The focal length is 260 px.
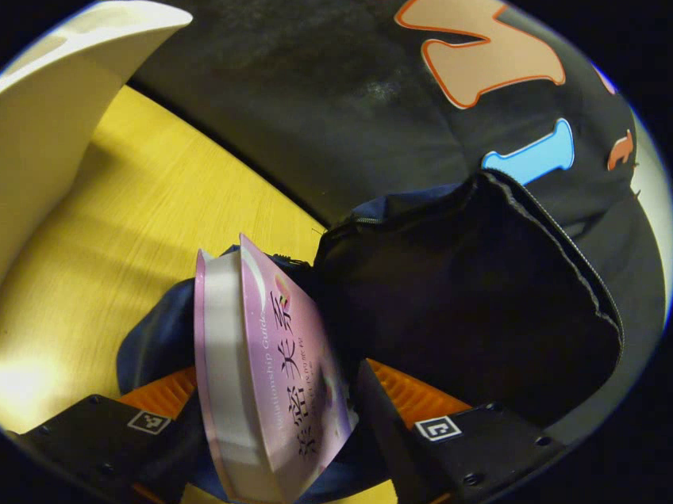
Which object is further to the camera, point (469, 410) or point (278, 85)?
point (278, 85)

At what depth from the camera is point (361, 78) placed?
0.821ft

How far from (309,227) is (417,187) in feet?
0.72

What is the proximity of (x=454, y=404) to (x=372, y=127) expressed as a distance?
14.32 inches

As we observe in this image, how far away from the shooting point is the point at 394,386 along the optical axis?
0.357ft

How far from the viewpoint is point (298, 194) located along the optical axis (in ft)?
1.46

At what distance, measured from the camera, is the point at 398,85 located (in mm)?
259

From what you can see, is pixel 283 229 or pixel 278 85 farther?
pixel 283 229

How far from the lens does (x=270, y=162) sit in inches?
14.89

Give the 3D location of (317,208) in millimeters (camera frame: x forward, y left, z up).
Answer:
(479, 36, 94)

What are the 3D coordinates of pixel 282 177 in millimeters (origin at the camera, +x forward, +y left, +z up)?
(410, 90, 145)

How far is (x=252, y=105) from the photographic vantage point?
28.1cm

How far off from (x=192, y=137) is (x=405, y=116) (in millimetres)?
312

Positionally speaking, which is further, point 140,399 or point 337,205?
point 337,205

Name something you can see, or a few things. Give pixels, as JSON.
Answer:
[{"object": "pink book", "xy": [267, 364]}, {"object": "blue schoolbag", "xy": [474, 292]}]

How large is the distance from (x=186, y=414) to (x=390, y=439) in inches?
3.15

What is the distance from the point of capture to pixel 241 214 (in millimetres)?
327

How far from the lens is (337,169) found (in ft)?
1.29
